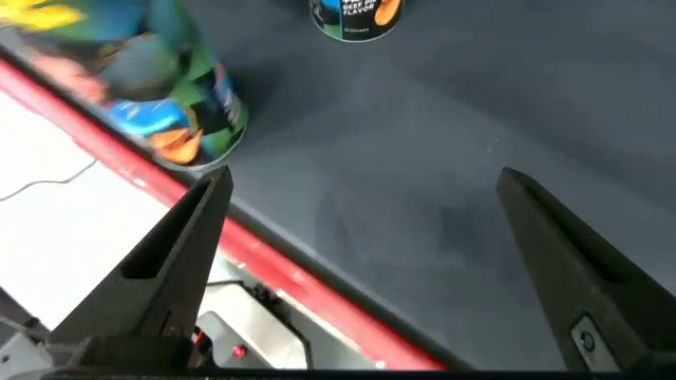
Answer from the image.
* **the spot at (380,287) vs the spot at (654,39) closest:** spot at (380,287)
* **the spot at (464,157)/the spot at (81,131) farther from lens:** spot at (81,131)
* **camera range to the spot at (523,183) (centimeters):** 10.8
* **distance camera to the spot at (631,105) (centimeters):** 19.6
